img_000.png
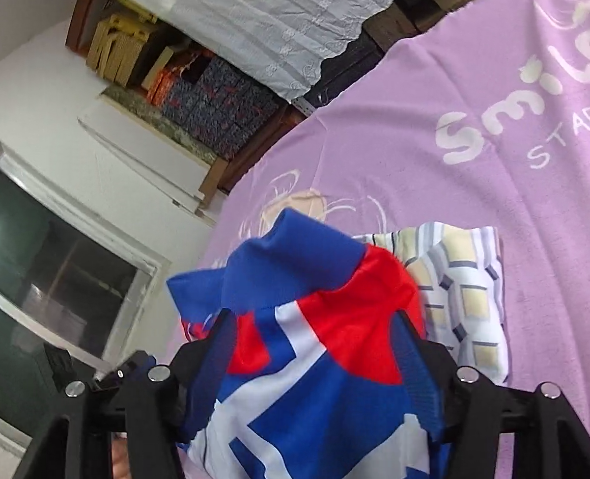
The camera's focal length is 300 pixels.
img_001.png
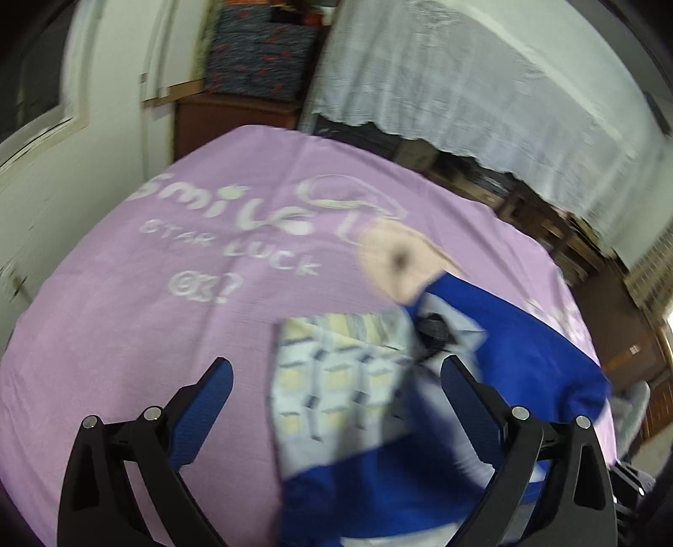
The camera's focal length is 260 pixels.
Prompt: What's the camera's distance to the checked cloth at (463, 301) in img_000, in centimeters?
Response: Its depth is about 14.4cm.

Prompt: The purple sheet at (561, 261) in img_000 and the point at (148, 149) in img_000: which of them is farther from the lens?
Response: The farther one is the point at (148, 149) in img_000.

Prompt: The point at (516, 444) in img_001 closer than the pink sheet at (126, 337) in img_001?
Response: yes

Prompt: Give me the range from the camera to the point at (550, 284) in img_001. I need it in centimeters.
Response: Its depth is about 44.3cm.

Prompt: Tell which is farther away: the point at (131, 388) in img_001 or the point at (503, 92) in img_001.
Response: My answer is the point at (503, 92) in img_001.

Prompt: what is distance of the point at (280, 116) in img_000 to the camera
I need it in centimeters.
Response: That's 124.4cm.

